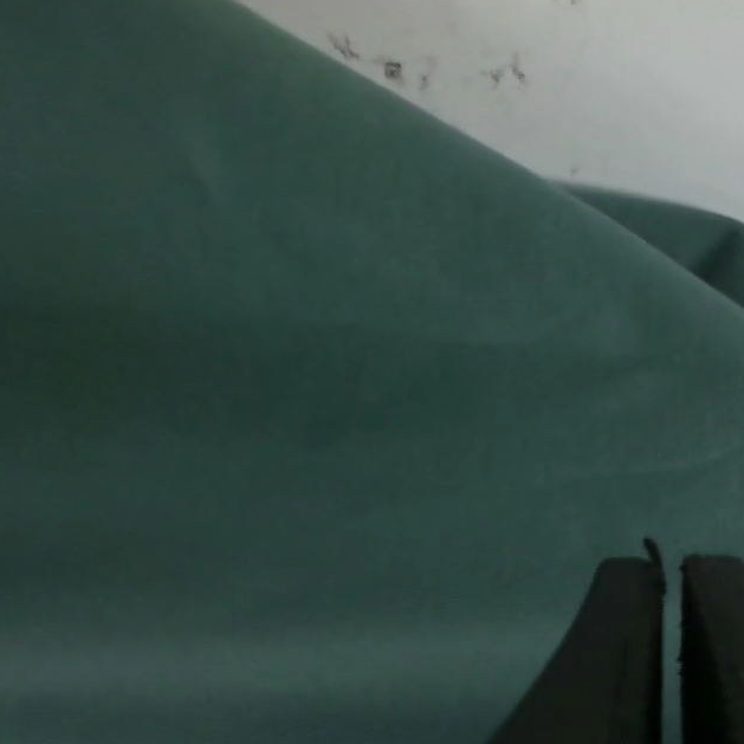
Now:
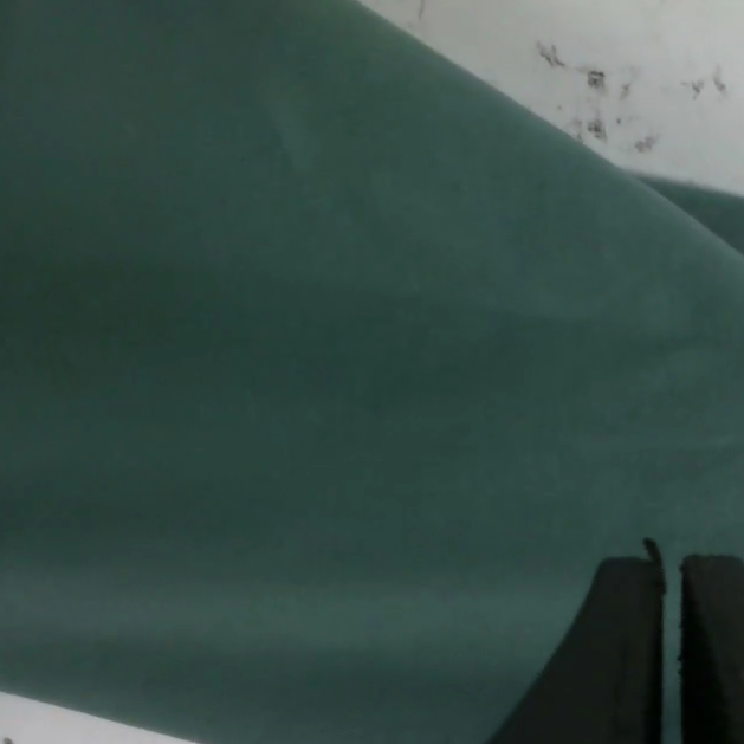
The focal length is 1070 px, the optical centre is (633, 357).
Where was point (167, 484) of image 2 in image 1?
out of view
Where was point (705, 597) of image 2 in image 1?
on the gripper
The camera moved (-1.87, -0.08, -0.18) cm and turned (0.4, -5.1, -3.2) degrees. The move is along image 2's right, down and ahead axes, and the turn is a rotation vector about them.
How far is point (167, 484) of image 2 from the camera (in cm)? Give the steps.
Same point in image 1: out of view, so can't triangulate
Depth by eye ≈ 23.1 cm
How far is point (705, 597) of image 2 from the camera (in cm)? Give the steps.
Same point in image 1: it moves with the camera, so can't triangulate
Depth by eye ≈ 10.3 cm
